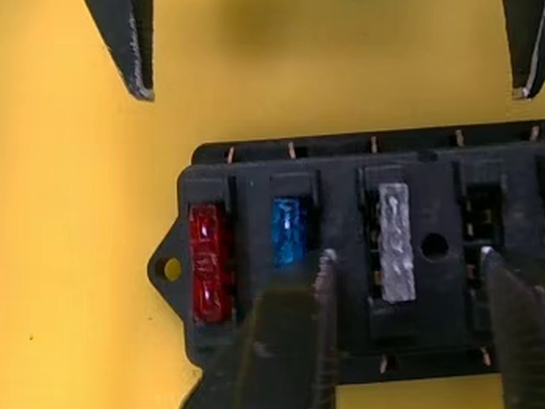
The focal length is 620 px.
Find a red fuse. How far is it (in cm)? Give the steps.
Position in the image: (210, 243)
Endpoints: (208, 203), (214, 322)
Apparent size = √((214 − 208)² + (322 − 203)²) = 119 px
Physical size ≈ 2.1 cm
Distance = focal length × physical size / apparent size = 620 × 2.1 / 119 = 10.9 cm
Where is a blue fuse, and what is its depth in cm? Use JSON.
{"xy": [287, 210], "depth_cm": 11.0}
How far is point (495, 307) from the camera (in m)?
0.100
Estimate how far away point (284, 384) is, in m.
0.065
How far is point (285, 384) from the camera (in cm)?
6.5
